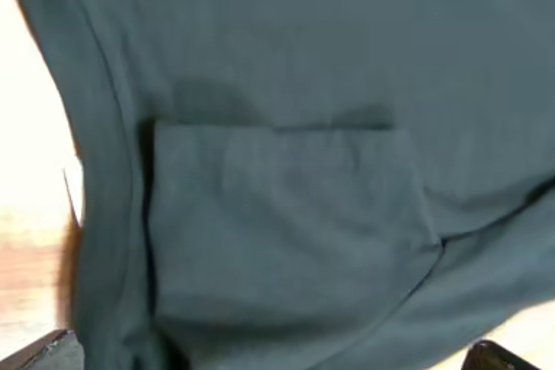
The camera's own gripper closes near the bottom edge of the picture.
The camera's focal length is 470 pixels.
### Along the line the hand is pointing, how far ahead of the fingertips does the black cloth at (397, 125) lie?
Approximately 187 mm.

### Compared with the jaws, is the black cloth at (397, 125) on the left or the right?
Should be right.

